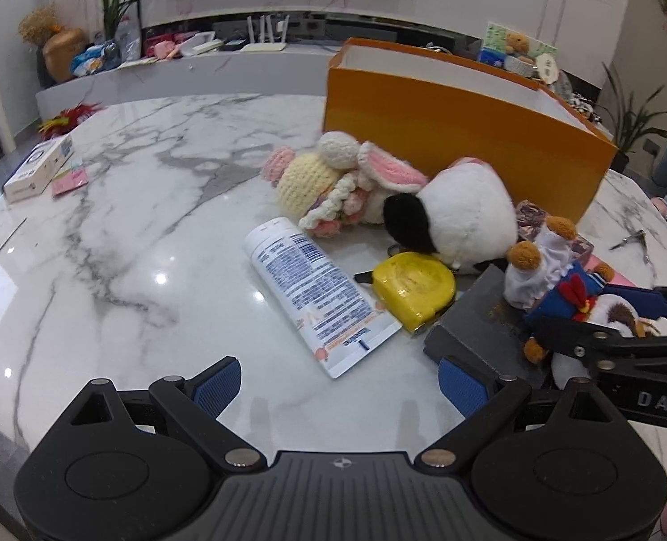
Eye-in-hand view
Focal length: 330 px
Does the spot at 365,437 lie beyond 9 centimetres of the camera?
yes
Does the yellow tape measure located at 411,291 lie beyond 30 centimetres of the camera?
no
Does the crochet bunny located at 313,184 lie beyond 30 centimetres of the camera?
no
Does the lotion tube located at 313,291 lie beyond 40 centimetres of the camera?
no
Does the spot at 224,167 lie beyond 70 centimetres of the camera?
no
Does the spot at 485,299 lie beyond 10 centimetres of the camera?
yes
